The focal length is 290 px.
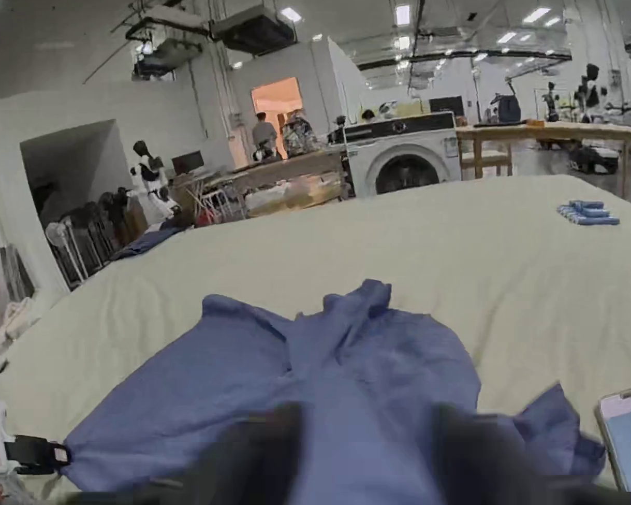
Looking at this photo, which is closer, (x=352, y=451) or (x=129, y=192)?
(x=352, y=451)

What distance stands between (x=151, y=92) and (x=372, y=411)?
22.391 ft

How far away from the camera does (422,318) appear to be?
13.71 inches

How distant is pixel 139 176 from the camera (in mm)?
3622

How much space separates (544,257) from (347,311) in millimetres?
364

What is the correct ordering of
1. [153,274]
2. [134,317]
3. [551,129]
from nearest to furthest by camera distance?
[134,317]
[153,274]
[551,129]

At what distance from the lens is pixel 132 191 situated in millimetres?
3730

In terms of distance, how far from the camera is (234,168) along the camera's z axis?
20.800 feet

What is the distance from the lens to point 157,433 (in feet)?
0.954

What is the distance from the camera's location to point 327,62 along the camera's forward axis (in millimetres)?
5689

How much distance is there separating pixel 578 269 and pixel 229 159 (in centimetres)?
673.4

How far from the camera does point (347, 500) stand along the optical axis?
0.123m

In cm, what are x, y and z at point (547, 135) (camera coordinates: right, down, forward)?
(121.6, -67.6, 117.4)

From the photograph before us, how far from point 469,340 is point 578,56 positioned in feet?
24.511

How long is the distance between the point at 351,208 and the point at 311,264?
1.337 ft

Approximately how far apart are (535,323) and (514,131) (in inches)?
56.72

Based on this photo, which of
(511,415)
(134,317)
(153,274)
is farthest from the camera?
(153,274)

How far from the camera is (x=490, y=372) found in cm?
25.5

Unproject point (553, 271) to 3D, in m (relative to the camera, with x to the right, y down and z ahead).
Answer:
(0.378, 0.024, 0.365)

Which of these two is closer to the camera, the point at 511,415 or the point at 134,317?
the point at 511,415

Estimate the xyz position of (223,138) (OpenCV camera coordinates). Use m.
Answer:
(-2.086, -2.530, 6.133)

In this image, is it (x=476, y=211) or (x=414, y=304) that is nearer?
(x=414, y=304)

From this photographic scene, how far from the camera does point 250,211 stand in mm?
2215
